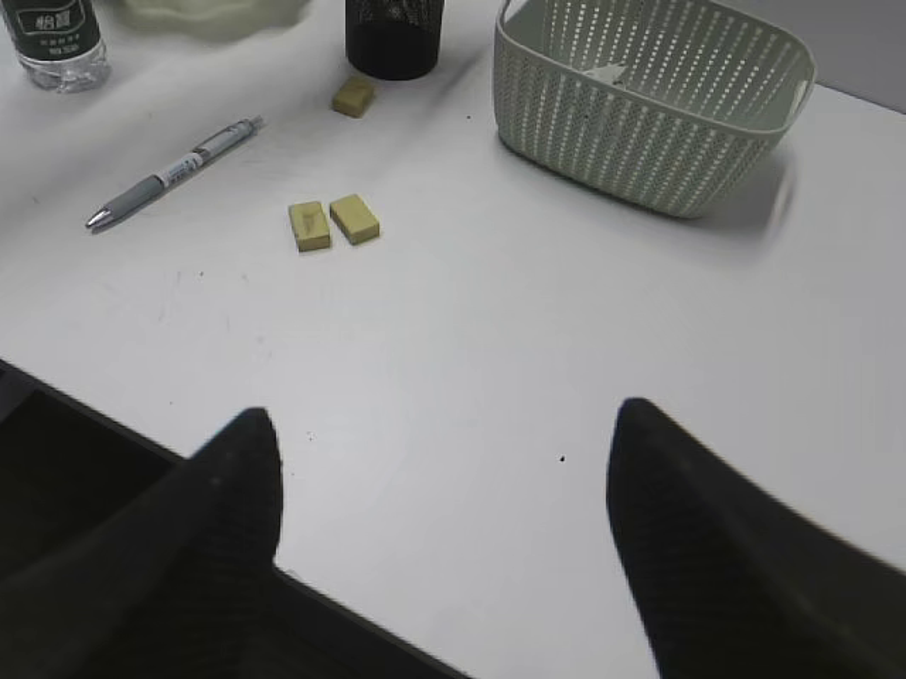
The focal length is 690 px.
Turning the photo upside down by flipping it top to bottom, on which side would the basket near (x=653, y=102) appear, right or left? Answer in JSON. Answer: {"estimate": "right"}
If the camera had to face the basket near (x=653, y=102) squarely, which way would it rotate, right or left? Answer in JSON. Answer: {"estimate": "right"}
